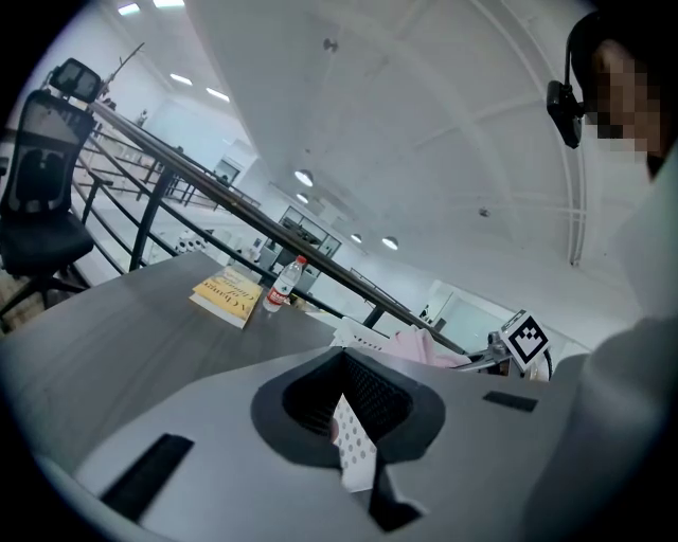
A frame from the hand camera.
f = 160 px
(1) I want to know how far the spot at (395, 205) is from the camera. I need it in meters.
Solution: about 4.5 m
(2) depth check: the spot at (286, 170) vs the spot at (248, 211), which is farther
Solution: the spot at (286, 170)
(3) distance from camera to the spot at (243, 285)? I need it in meters.
Solution: about 0.5 m
